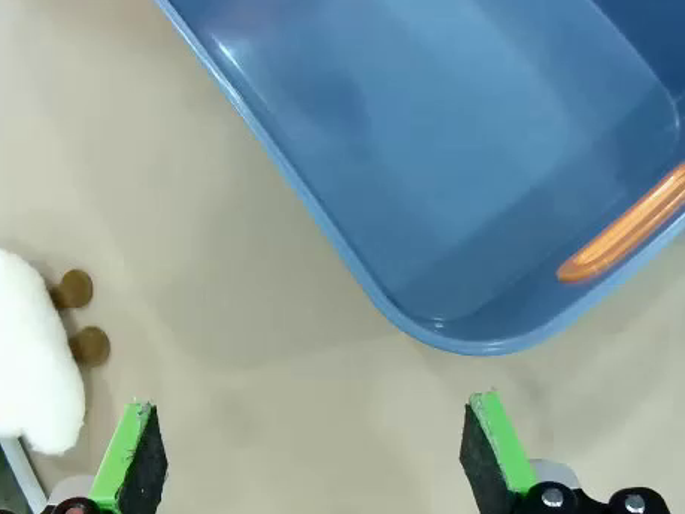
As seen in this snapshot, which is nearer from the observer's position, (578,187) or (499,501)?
(499,501)

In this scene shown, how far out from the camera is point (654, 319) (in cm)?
23.4

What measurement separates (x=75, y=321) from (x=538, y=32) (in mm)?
277

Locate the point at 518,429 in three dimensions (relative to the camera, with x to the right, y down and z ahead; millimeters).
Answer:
(81, 78, 231)

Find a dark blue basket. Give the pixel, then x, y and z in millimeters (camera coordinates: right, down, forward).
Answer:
(435,126), at (44, -61, 246)

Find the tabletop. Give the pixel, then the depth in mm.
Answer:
(287, 335), 242 mm

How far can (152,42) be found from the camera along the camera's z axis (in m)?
0.266

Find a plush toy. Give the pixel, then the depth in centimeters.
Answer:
(6, 351), 20.2 centimeters

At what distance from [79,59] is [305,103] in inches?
5.41

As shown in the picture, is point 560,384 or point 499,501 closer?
point 499,501

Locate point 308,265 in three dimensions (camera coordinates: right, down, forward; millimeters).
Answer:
(-16, 4, 246)

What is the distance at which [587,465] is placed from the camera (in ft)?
0.742

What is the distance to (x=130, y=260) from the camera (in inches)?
9.87

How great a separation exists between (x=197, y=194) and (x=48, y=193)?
0.087 meters

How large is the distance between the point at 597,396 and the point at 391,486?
4.14 inches

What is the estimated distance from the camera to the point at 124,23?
10.61 inches

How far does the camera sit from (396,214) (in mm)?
242

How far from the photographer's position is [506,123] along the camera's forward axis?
0.244m

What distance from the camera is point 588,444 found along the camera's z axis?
228 millimetres
